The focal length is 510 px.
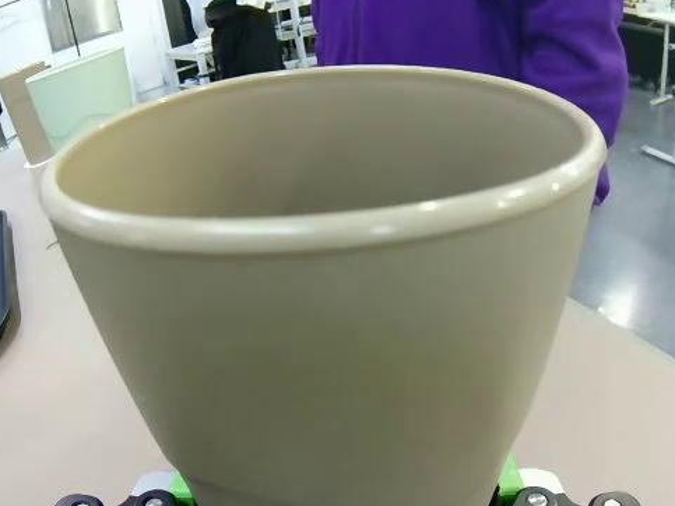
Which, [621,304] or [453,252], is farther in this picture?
[621,304]

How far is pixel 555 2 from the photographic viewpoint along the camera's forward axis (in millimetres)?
413

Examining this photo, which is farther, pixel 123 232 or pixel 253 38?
pixel 253 38

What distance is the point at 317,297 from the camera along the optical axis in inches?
2.01

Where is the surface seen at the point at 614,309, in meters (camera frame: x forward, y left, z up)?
(1.535, -0.936, -0.179)

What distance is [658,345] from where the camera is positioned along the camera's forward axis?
1.351 meters

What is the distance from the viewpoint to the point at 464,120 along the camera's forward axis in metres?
0.101

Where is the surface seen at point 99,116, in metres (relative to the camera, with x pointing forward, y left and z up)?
(0.355, 0.183, 0.108)

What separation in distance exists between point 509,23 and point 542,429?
0.410 metres

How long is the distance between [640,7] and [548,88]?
397.3cm

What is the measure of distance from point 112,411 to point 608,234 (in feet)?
6.897

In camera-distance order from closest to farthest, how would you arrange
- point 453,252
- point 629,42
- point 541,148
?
point 453,252, point 541,148, point 629,42

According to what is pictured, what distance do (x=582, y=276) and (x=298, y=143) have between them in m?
1.848

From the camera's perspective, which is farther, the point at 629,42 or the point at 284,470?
the point at 629,42

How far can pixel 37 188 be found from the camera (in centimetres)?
59.7

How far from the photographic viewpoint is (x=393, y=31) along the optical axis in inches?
19.84

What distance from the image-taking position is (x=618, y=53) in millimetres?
432

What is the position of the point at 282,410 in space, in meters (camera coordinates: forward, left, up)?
(0.059, 0.007, -0.019)

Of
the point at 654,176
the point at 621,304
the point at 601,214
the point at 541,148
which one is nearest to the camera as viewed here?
the point at 541,148

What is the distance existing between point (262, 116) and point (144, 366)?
6.9cm

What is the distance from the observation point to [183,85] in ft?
10.431

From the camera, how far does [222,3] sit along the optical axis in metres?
2.017
